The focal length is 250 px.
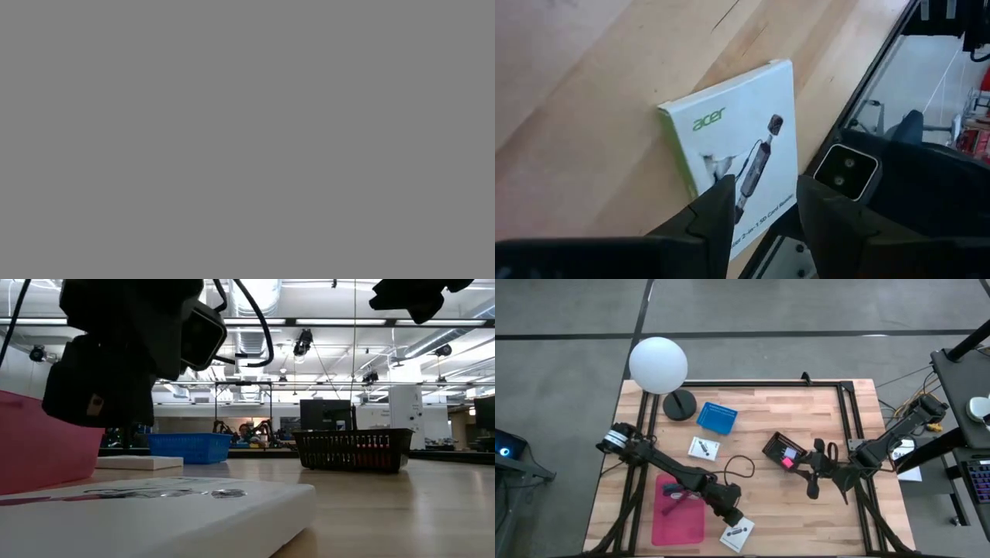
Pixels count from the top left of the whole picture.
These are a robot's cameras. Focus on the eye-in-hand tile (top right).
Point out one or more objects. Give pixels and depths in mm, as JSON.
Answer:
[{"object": "wooden table", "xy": [581, 86], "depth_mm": 97}]

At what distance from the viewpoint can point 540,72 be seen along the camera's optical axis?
0.288 feet

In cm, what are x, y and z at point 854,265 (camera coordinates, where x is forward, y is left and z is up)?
(6.2, -2.7, -3.1)

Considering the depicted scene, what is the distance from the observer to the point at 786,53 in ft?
0.547

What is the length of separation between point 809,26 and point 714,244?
0.161 metres

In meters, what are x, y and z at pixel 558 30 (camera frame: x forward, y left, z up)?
(0.087, 0.066, 0.039)

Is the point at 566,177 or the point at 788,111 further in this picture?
the point at 788,111

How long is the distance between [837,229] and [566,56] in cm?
11.0

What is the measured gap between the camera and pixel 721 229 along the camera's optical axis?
0.072 metres

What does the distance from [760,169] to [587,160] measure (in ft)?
0.314

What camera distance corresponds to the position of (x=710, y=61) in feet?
0.430

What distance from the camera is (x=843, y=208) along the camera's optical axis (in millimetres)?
73

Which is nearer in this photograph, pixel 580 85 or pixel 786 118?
pixel 580 85

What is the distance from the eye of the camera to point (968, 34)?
0.467 m

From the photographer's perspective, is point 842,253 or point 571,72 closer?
point 842,253

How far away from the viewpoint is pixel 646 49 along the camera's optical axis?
0.356 feet

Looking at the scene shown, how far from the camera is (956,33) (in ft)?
1.539

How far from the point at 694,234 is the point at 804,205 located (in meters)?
0.050
